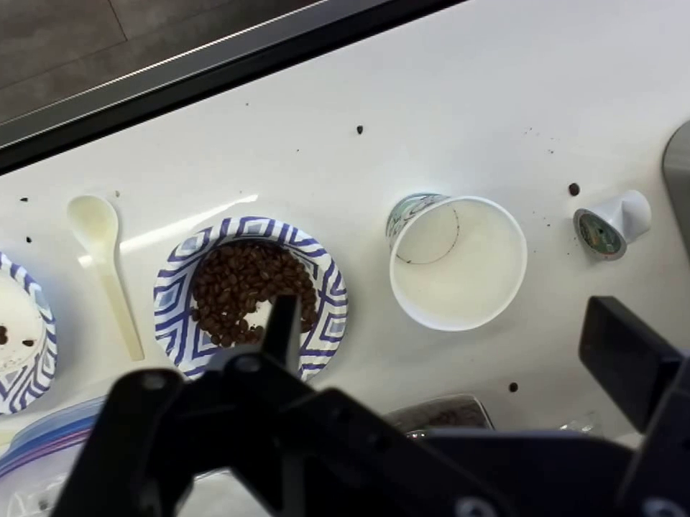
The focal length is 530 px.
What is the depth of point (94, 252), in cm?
41.6
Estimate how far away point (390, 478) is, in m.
0.075
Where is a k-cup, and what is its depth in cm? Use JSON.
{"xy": [614, 220], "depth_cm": 40.7}
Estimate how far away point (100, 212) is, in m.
0.411
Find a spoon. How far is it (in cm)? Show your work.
Position in the image: (111, 280)
Opposite edges: (85, 195), (139, 361)
Size in the image = √((139 − 85)² + (361 − 195)²) = 175 px
True size ≈ 14.2 cm
Distance from the camera = focal length × true size / size in the image = 530 × 14.2 / 175 = 43.0 cm
